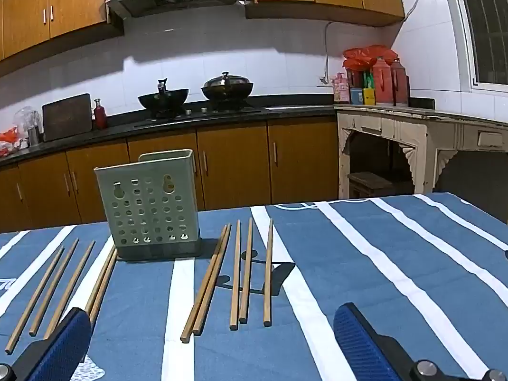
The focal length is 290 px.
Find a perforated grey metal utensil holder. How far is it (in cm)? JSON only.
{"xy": [148, 197], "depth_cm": 39.2}
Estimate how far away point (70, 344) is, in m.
0.09
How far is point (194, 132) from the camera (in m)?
1.52
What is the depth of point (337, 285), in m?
0.32
